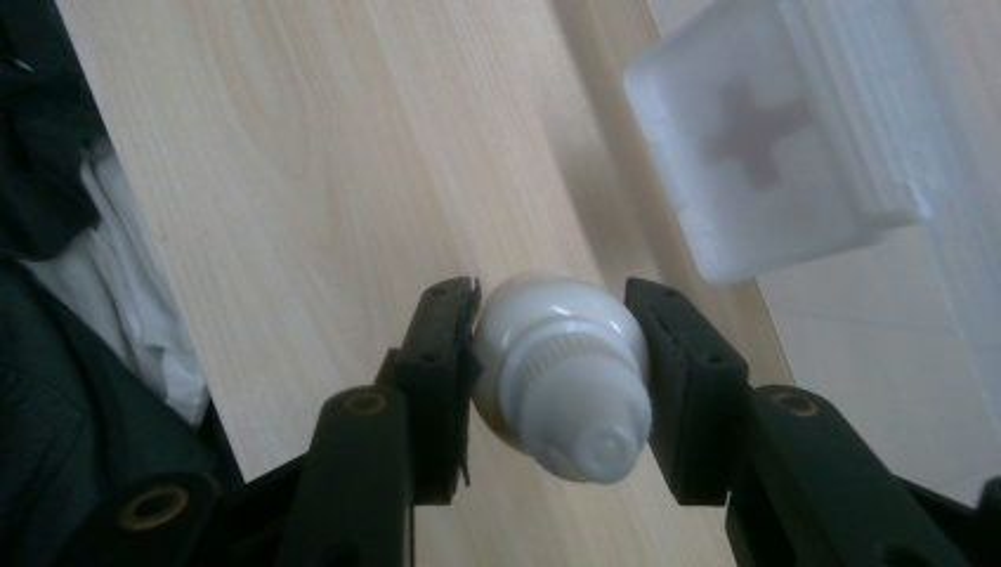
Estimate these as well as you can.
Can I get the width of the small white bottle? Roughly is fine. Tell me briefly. roughly 3cm
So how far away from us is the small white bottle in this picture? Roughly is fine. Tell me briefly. Roughly 7cm from the viewpoint.
